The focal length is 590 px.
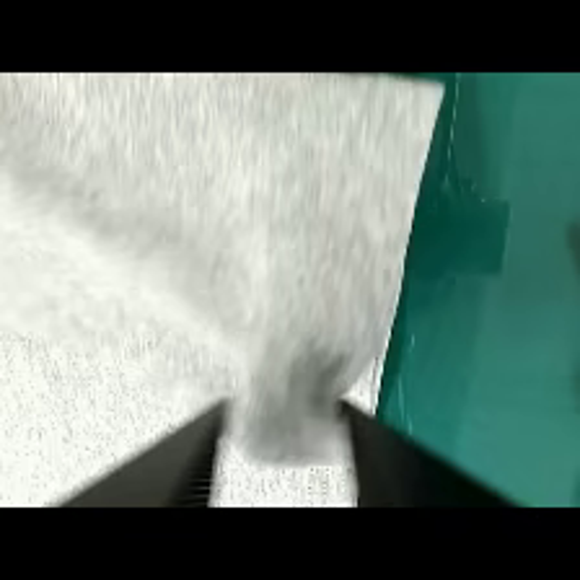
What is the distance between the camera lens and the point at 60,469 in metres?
0.279

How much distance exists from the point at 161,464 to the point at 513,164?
0.496ft

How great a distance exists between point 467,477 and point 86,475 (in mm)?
202

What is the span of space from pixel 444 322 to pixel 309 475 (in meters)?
0.089

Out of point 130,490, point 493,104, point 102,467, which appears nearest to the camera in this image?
point 130,490

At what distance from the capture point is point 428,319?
0.216 metres

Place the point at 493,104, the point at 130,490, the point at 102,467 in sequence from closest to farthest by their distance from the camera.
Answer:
the point at 130,490 < the point at 493,104 < the point at 102,467

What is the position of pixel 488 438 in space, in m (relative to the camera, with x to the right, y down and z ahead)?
(0.094, 0.047, 0.237)

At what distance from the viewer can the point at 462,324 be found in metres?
0.216

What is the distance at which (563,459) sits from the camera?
23.5 cm

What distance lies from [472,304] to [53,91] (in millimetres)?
166

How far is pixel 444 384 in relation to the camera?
0.744ft

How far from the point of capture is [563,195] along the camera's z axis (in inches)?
7.71

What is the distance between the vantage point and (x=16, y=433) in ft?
0.902

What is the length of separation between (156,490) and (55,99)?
155 millimetres

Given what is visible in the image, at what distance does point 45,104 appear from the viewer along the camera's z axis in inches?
8.23

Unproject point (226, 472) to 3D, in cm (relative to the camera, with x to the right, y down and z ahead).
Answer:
(-1.1, 6.7, 26.4)

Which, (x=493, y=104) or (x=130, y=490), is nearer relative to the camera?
(x=130, y=490)

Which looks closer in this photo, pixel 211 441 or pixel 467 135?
pixel 211 441

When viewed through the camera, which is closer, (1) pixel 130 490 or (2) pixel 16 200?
(1) pixel 130 490

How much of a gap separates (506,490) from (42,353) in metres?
0.202

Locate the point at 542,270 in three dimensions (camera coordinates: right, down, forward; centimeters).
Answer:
(10.1, -1.8, 20.7)

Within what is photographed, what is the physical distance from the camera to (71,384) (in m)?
0.258
